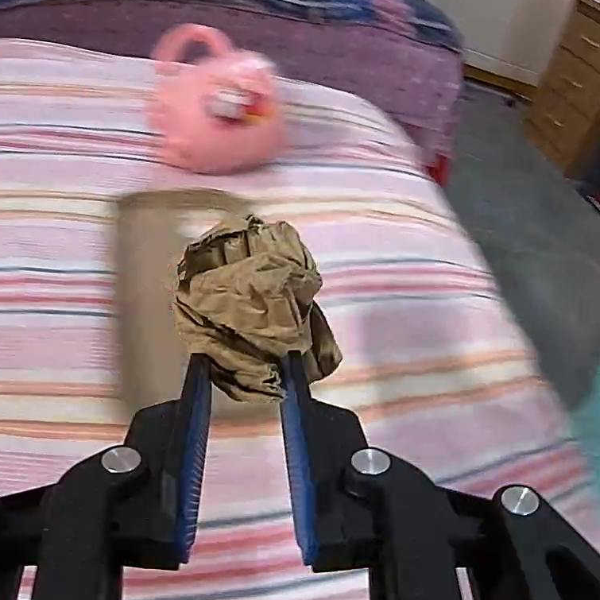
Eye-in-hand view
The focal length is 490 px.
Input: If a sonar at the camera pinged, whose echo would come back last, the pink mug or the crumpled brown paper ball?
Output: The pink mug
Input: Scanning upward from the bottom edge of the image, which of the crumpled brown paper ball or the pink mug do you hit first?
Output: The crumpled brown paper ball
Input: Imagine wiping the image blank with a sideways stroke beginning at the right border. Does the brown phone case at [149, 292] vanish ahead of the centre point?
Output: No
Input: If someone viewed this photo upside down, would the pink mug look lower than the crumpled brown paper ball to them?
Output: Yes
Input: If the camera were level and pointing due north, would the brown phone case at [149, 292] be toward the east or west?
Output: West
